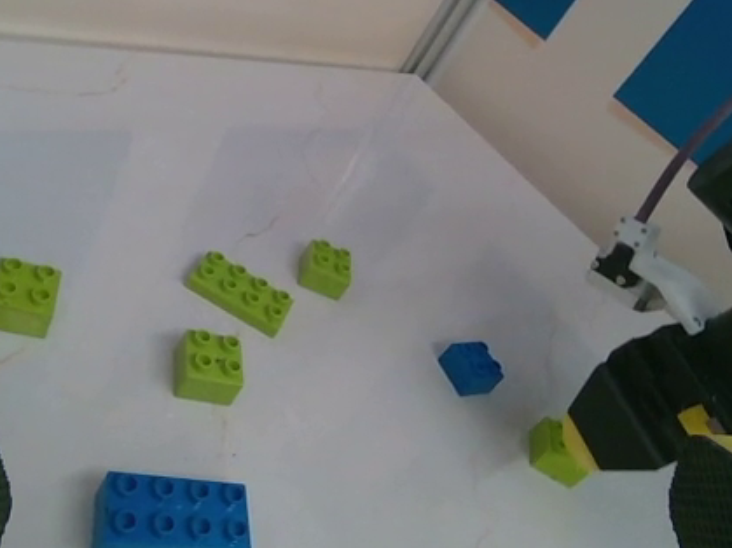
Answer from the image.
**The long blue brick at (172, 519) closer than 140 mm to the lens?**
no

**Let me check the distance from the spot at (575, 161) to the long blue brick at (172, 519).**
682 mm

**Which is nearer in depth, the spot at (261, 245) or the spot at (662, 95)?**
the spot at (261, 245)

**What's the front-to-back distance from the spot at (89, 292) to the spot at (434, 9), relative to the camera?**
501 mm

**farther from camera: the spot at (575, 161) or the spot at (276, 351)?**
the spot at (575, 161)

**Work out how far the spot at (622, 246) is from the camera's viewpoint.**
425 mm

